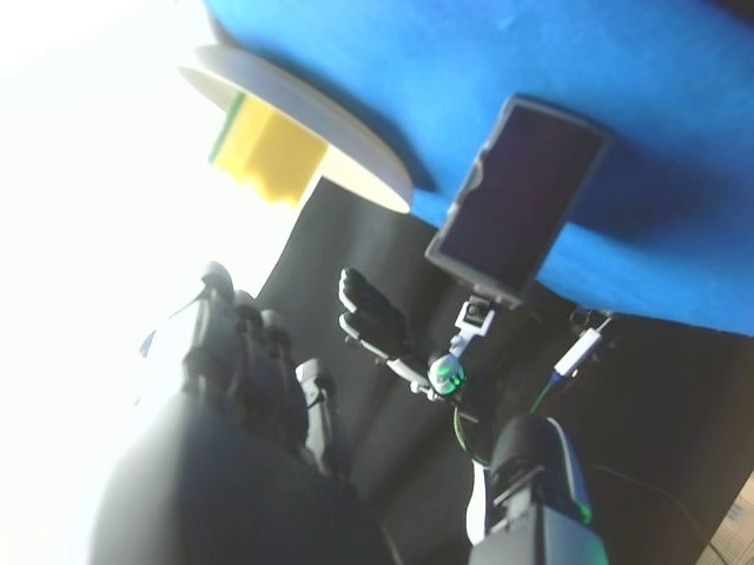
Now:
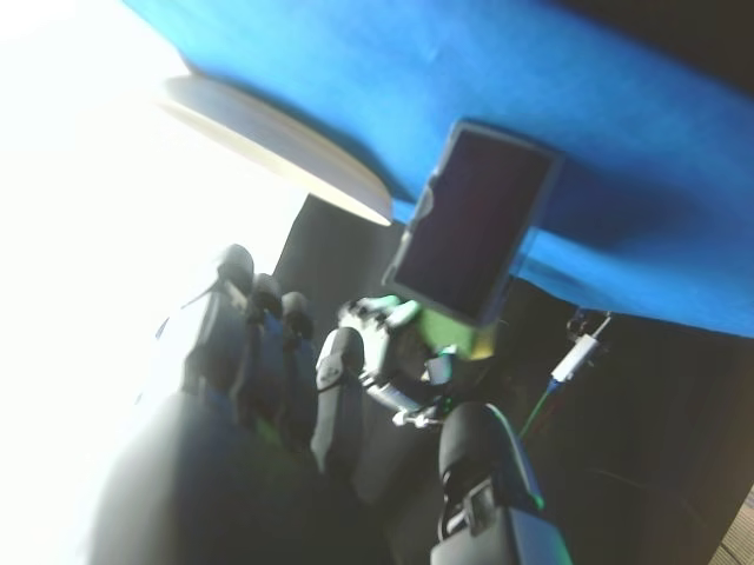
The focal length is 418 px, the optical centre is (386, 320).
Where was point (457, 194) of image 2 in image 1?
[506, 169]
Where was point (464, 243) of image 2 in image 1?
[511, 216]
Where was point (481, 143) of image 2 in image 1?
[534, 118]
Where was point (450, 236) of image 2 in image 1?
[497, 209]
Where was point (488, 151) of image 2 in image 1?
[539, 128]
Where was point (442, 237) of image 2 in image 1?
[489, 210]
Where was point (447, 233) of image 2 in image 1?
[494, 206]
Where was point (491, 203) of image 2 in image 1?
[540, 179]
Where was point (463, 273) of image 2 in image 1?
[508, 246]
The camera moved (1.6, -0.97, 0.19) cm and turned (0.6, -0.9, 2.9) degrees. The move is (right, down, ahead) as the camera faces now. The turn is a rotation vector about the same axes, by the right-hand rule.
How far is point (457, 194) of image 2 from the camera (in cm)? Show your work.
In image 1: (506, 169)
Lens distortion: small
With the camera's turn undone = (506, 169) rotated by (-0.6, 0.9, -2.9) degrees = (505, 167)
Disparity in x = 505 - 457 = 48 px
Pixels from centre = 505 - 386 = 119 px
Depth = (focal length × move right - pixels from centre × move ahead) / disparity = (418 × 1.6 - 119 × 0.19) / 48 = (668.8 - 22.61) / 48 = 646.19 / 48 = 13.5 cm
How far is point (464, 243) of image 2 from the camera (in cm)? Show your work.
In image 1: (511, 216)
Lens distortion: small
With the camera's turn undone = (511, 216) rotated by (-0.6, 0.9, -2.9) degrees = (513, 214)
Disparity in x = 513 - 464 = 49 px
Pixels from centre = 513 - 386 = 127 px
Depth = (focal length × move right - pixels from centre × move ahead) / disparity = (418 × 1.6 - 127 × 0.19) / 49 = (668.8 - 24.13) / 49 = 644.67 / 49 = 13.2 cm
